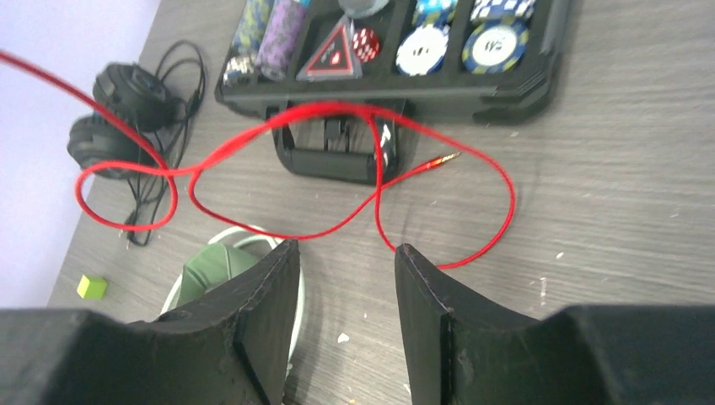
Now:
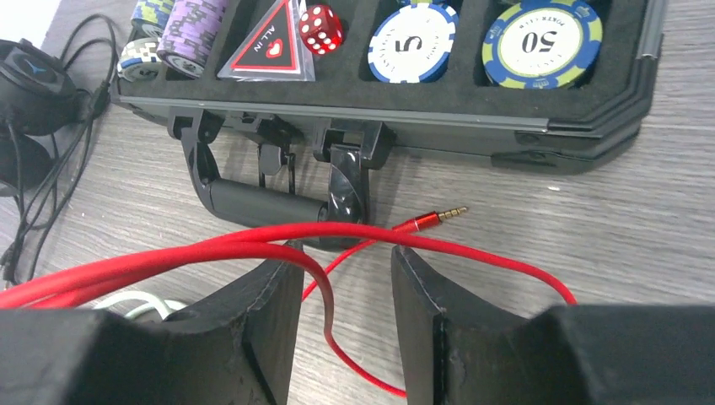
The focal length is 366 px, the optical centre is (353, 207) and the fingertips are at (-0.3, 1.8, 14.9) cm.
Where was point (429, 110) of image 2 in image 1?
[432, 87]
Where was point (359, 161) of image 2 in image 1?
[393, 123]
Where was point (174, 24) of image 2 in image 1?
[266, 45]
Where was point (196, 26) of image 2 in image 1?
[280, 46]
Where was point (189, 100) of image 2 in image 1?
[277, 95]
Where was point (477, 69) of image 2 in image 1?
[460, 64]
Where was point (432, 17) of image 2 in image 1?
[435, 33]
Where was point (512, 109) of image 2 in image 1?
[478, 83]
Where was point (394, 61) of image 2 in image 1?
[412, 62]
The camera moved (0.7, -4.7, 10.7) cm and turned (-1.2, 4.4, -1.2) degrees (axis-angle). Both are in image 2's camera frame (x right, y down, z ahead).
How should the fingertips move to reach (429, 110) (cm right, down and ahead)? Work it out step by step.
In image 1: (432, 87)
Lens distortion: small
With the camera's turn undone = (432, 87) rotated by (1.2, -4.4, 1.2) degrees = (406, 82)
Disparity in y = 82 - 110 = -28 px
Pixels from centre = 82 - 207 = -125 px
Depth = (focal length * move down - pixels from centre * move ahead) / disparity = (366 * (-4.7) - (-125) * 10.7) / (-28) = (-1720.2 - (-1337.5)) / (-28) = -382.7 / (-28) = 13.7 cm
Right of the camera = (x - centre x) * depth / focal length = (429 - 353) * 13.7 / 366 = 2.8 cm
Down from the camera = (y - centre y) * depth / focal length = (110 - 207) * 13.7 / 366 = -3.6 cm
From the fingertips = (right, down, depth) - fingertips = (2.8, -3.6, 13.7) - (-0.3, 1.8, 14.9) = (3.1, -5.4, -1.2) cm
Between the fingers? no
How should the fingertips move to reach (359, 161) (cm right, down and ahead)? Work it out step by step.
In image 1: (393, 123)
Lens distortion: small
With the camera's turn undone = (393, 123) rotated by (1.2, -4.4, 1.2) degrees = (367, 116)
Disparity in y = 116 - 161 = -45 px
Pixels from centre = 116 - 207 = -91 px
Depth = (focal length * move down - pixels from centre * move ahead) / disparity = (366 * (-4.7) - (-91) * 10.7) / (-45) = (-1720.2 - (-973.7)) / (-45) = -746.5 / (-45) = 16.6 cm
Right of the camera = (x - centre x) * depth / focal length = (359 - 353) * 16.6 / 366 = 0.3 cm
Down from the camera = (y - centre y) * depth / focal length = (161 - 207) * 16.6 / 366 = -2.1 cm
From the fingertips = (right, down, depth) - fingertips = (0.3, -2.1, 16.6) - (-0.3, 1.8, 14.9) = (0.6, -3.9, 1.7) cm
Between the fingers? no
